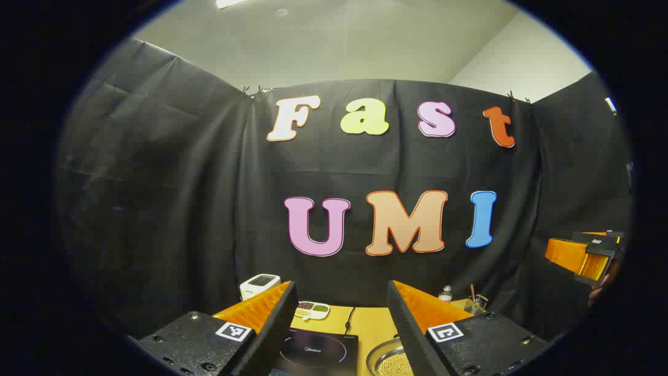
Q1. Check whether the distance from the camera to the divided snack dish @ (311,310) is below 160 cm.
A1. yes

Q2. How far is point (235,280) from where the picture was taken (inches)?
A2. ~30.4 in

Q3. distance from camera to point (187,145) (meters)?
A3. ~0.663 m

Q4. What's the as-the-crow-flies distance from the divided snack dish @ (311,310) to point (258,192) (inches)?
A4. ~25.5 in

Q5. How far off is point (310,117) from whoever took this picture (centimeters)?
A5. ~89.3 cm

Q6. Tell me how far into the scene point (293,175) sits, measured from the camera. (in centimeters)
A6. ~85.5 cm

